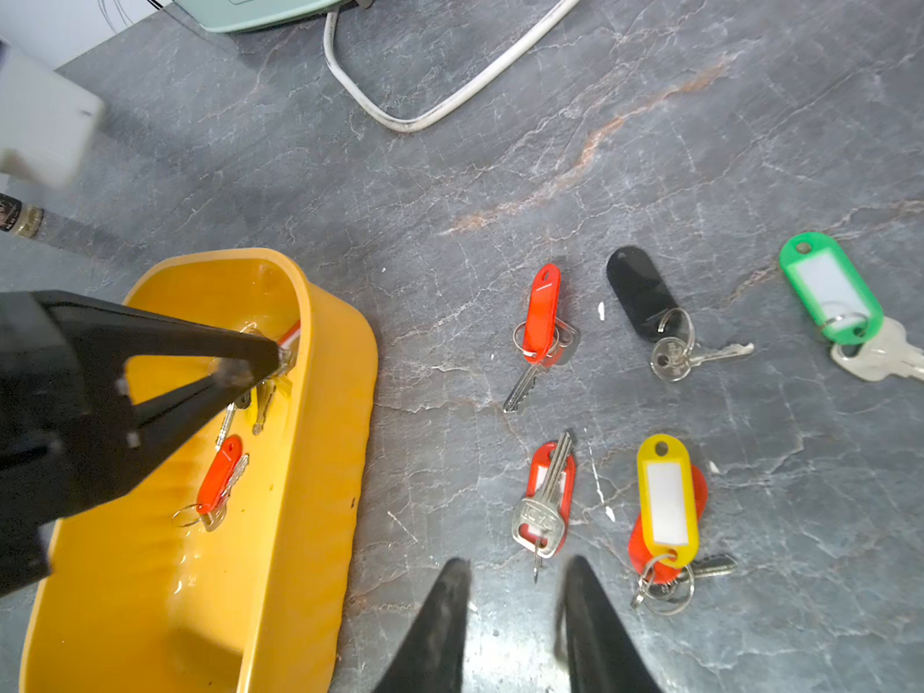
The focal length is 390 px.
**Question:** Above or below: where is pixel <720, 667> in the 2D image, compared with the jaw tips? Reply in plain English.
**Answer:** Pixel <720, 667> appears below the jaw tips in the 2D image.

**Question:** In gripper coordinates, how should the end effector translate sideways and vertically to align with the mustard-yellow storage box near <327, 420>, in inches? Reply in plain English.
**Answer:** You'd move 3.6 inches to the left and 1.1 inches down.

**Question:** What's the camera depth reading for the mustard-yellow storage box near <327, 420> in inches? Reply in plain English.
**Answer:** It's roughly 7.4 inches from the lens.

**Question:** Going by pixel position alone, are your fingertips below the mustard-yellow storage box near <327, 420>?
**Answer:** Yes.

